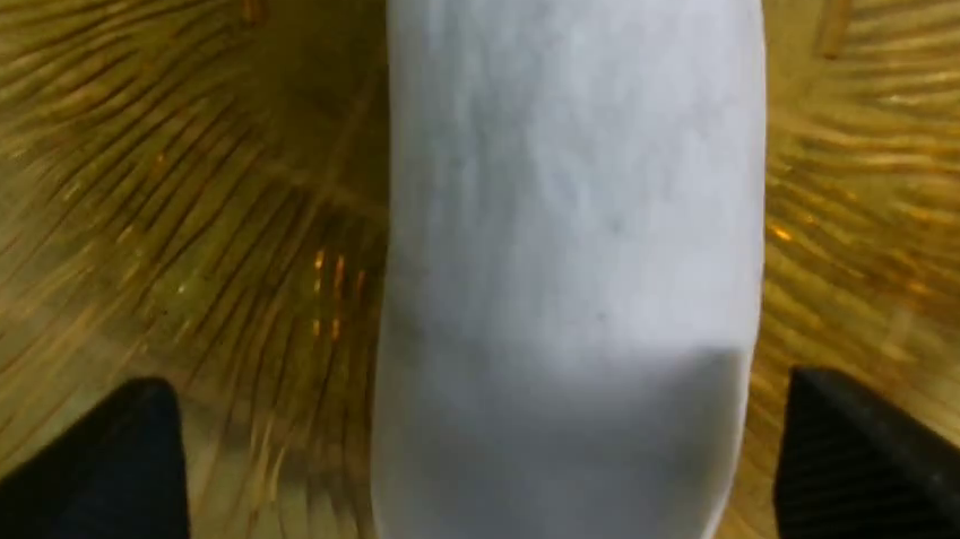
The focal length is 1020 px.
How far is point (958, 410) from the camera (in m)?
0.161
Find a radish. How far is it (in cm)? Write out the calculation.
Position in the image: (569, 140)
Endpoints: (392, 160), (765, 171)
Size in the image = sqrt((765 - 392)**2 + (171 - 160)**2) = 373 px
True size ~ 4.8 cm
Distance = focal length * true size / size in the image = 1020 * 4.8 / 373 = 13.1 cm
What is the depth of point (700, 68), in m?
0.126
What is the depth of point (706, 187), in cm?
12.6
